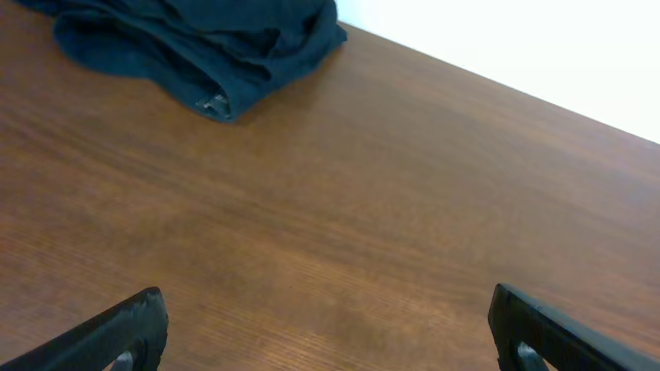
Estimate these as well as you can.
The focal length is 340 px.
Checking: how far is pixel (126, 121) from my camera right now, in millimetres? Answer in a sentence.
Pixel (126, 121) sits 266 millimetres from the camera.
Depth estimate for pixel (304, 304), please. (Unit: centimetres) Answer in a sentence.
From the viewpoint of this photo, pixel (304, 304) is 20.3 centimetres away.
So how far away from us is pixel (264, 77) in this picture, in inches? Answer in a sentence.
The depth of pixel (264, 77) is 11.5 inches.
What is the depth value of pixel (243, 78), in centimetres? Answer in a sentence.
Looking through the camera, pixel (243, 78) is about 28.5 centimetres away.
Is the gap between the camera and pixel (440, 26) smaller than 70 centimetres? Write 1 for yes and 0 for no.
1
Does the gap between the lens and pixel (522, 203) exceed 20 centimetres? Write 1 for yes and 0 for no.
1
